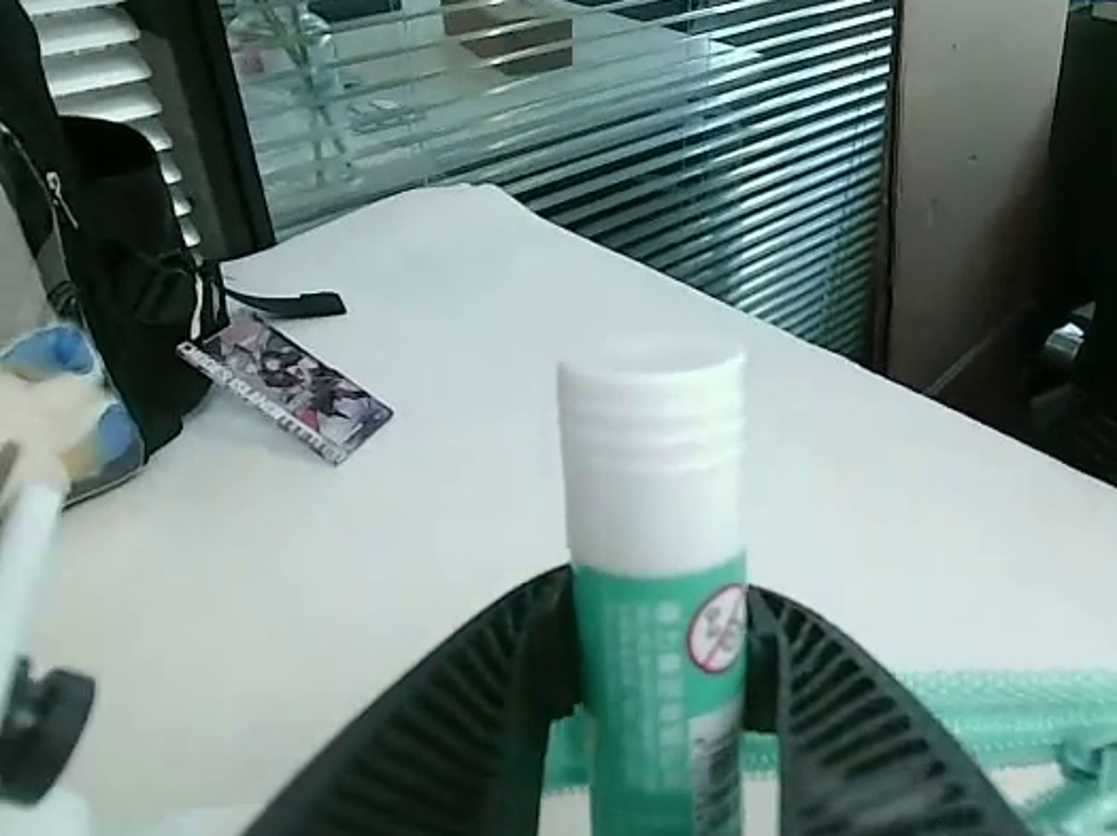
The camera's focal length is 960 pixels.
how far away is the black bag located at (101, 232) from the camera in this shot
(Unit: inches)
It's 17.3 in away.
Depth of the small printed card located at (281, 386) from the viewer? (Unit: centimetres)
It's about 51.4 cm away.
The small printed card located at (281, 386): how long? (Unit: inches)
It's 4.0 in long.
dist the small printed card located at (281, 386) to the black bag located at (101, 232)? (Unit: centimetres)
Approximately 11.2 cm.
